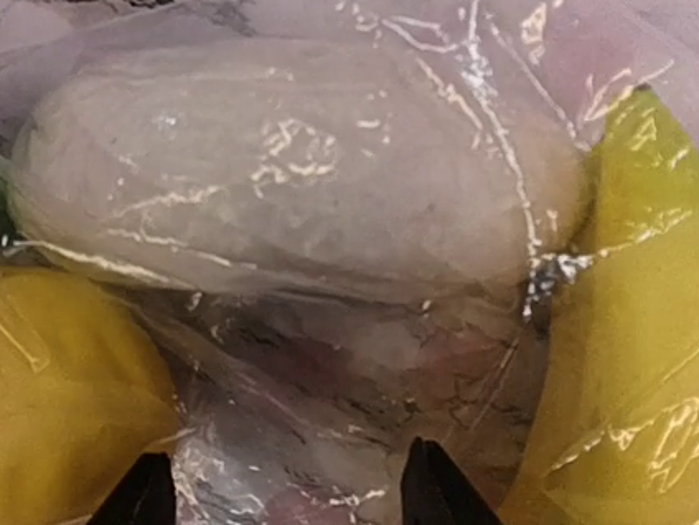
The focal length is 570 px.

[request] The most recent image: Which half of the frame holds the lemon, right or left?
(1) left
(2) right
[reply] 1
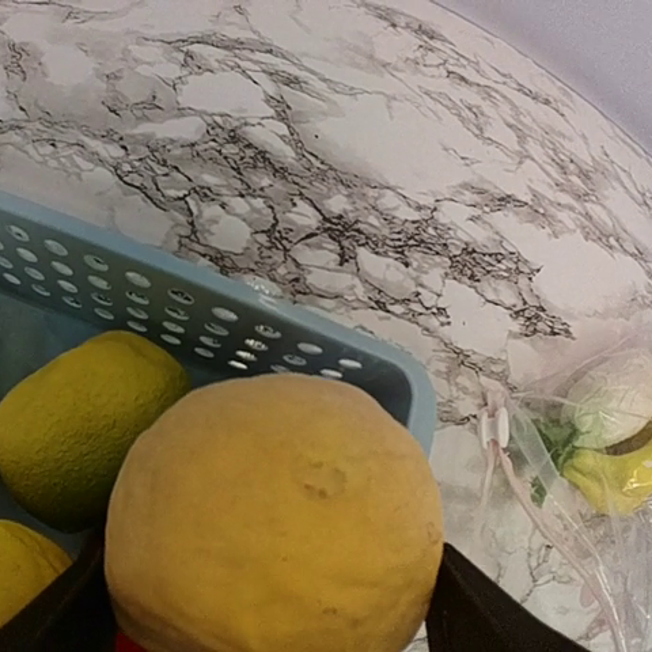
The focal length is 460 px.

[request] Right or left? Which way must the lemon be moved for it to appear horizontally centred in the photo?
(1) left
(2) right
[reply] 2
